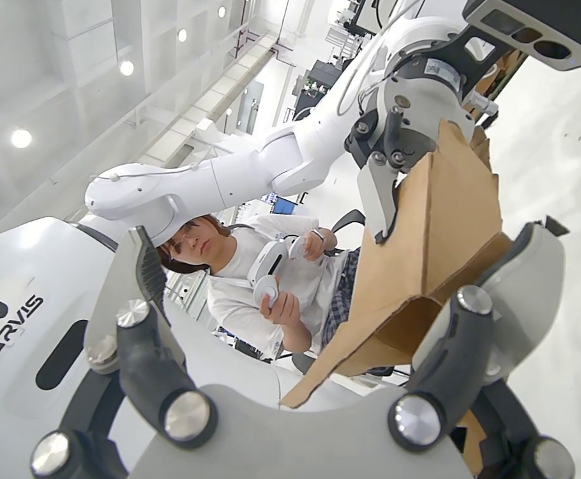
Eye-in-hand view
**Question:** Find the distance between the spot at (280,7) and the camera.
**Answer:** 19.1 feet

**Question:** Need the farther of the spot at (237,372) and the spot at (43,167) from the camera.
**Answer:** the spot at (43,167)

**Question:** Need to know if the spot at (232,114) is further from the camera than the spot at (21,36). (yes/no)
**Answer:** yes

